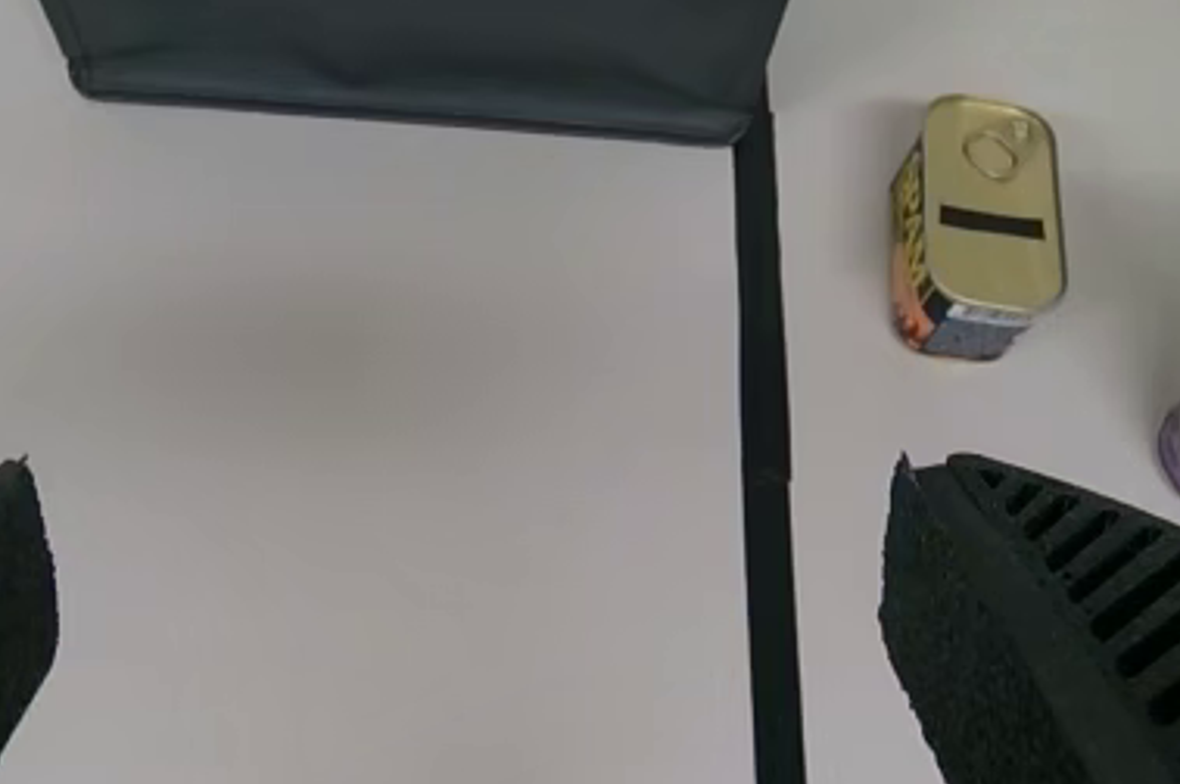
The small tin @ x=979, y=238 is approximately 0.063 m in width.
Measured end to end, the small tin @ x=979, y=238 is approximately 0.109 m.
The camera sees the small tin @ x=979, y=238 at a depth of 0.478 m.
